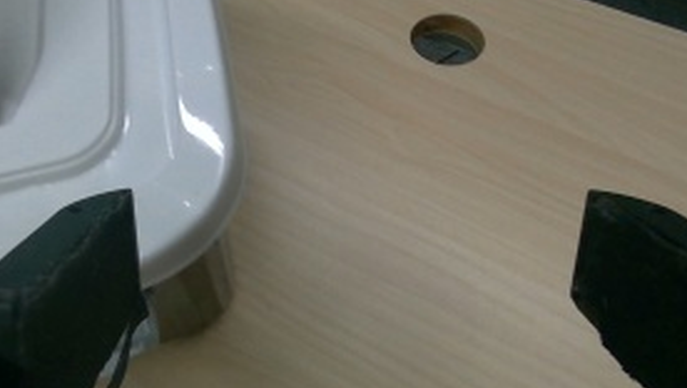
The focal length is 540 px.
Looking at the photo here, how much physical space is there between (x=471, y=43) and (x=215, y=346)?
26.4 cm

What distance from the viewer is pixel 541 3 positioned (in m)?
0.391

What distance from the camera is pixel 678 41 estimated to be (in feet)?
1.225

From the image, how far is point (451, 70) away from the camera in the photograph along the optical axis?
0.355m

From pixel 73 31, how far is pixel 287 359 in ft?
0.557

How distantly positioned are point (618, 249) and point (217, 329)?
0.215 m

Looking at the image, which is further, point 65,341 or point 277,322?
point 277,322

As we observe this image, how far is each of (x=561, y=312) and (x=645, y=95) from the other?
162mm

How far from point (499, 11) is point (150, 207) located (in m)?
0.316

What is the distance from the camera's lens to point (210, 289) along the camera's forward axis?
0.837ft

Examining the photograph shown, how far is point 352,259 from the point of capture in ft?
0.934

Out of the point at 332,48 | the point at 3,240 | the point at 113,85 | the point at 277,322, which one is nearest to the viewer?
the point at 3,240

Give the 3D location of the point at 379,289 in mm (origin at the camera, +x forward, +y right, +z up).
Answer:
(277, 18, -48)

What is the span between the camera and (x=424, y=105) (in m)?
0.339

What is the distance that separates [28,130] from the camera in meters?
0.162

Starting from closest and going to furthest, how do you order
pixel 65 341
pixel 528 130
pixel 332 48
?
pixel 65 341
pixel 528 130
pixel 332 48

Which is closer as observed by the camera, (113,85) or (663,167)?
(113,85)

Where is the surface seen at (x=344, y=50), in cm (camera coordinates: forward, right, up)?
(36.2, 0.0, 9.6)

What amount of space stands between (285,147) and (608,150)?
0.189 meters

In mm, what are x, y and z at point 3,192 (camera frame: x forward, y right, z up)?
(154, -101, 0)

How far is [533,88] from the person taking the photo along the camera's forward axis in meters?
0.348

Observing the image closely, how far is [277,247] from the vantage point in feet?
0.942

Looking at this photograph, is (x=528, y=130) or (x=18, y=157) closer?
(x=18, y=157)
